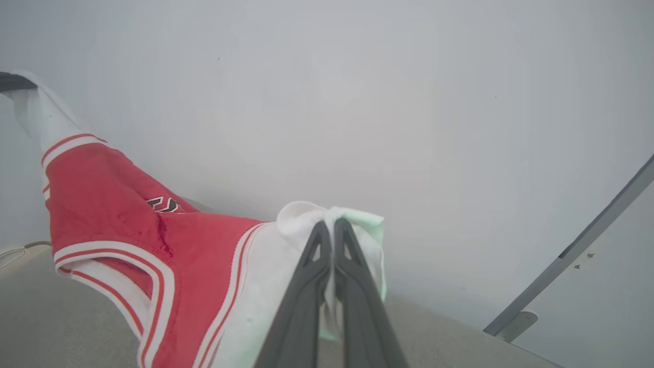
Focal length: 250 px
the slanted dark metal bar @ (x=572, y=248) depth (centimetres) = 46
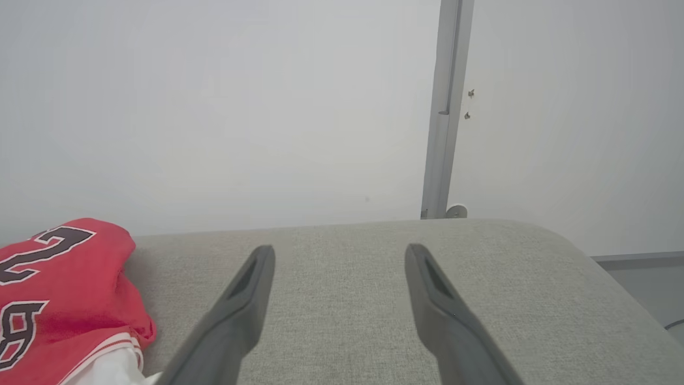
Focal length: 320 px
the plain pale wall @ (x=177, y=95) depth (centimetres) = 46
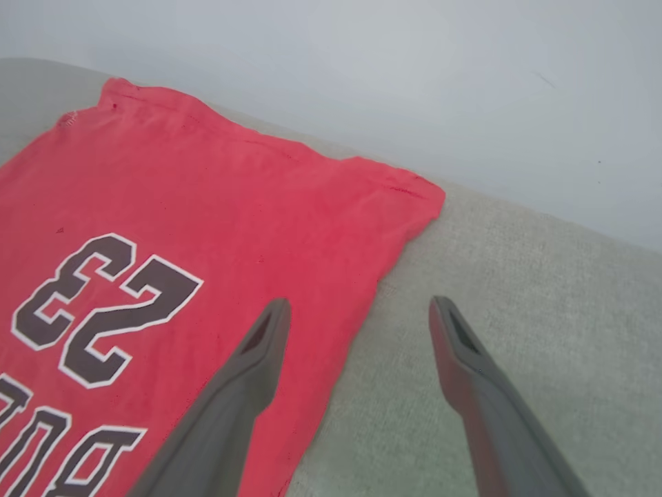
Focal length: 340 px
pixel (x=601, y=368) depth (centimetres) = 20
